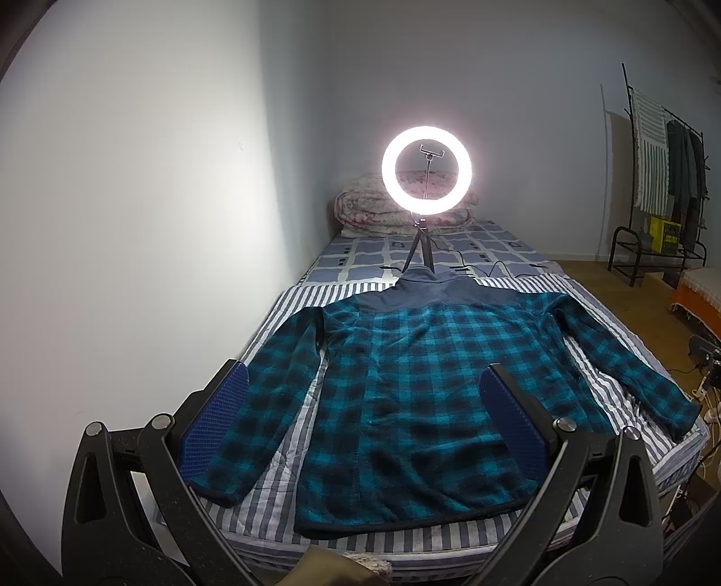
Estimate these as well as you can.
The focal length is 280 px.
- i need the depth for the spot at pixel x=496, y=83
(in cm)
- 135.3 cm
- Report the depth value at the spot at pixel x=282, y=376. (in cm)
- 50.6 cm
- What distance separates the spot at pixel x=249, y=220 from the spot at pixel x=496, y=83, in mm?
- 1859 mm
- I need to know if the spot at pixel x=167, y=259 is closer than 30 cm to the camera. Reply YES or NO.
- NO
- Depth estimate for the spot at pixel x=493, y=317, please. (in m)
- 0.658 m
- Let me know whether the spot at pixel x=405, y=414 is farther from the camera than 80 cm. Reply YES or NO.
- NO
